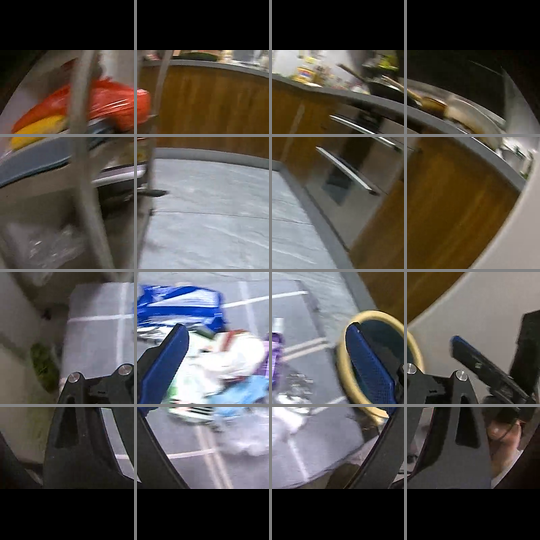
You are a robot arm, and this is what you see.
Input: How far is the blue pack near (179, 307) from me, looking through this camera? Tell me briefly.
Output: The blue pack near (179, 307) sits about 12.5 inches away.
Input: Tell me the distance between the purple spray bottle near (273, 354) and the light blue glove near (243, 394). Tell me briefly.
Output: Straight line: 3.8 inches.
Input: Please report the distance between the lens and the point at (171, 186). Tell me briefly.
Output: About 40.6 inches from the camera.
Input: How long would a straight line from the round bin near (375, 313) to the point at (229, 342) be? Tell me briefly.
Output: About 13.6 inches, straight-line.
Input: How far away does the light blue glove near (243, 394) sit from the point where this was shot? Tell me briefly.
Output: 9.3 inches, roughly.
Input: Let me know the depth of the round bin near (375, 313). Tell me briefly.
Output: I'd estimate 17.2 inches.
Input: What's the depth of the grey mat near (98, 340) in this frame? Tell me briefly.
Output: Close to 9.9 inches.
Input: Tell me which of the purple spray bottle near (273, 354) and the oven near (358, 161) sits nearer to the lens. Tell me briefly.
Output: The purple spray bottle is closer to the camera.
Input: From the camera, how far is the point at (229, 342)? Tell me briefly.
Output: About 11.3 inches.
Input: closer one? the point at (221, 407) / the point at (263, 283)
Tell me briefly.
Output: The point at (221, 407) is closer.
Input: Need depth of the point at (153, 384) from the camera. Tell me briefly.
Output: Estimated at 2.5 inches.
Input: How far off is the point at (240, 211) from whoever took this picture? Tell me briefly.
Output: That's 40.7 inches.
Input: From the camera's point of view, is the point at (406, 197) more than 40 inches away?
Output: Nope
